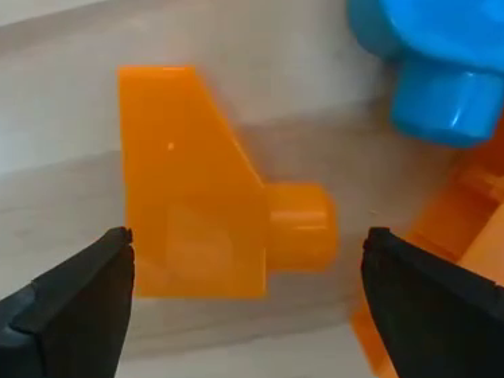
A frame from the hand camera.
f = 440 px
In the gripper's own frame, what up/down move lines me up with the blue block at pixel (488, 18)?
You'd move 55 millimeters up.
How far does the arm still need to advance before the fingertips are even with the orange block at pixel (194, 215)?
6 millimeters forward.
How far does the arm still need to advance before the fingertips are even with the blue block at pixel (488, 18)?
9 millimeters forward.
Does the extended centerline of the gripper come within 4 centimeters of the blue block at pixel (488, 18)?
No.
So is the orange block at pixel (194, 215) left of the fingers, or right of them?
Confirmed: left.
